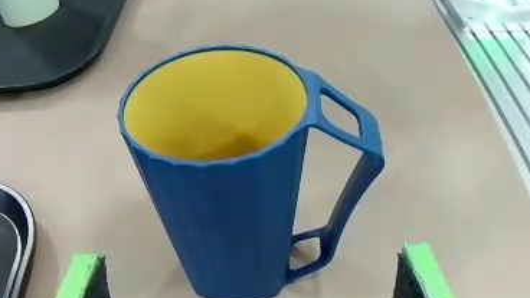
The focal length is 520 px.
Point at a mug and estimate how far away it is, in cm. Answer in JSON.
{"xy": [246, 172], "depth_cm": 18.6}
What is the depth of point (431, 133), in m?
0.35
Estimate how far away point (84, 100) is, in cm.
40.9
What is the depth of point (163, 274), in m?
0.28
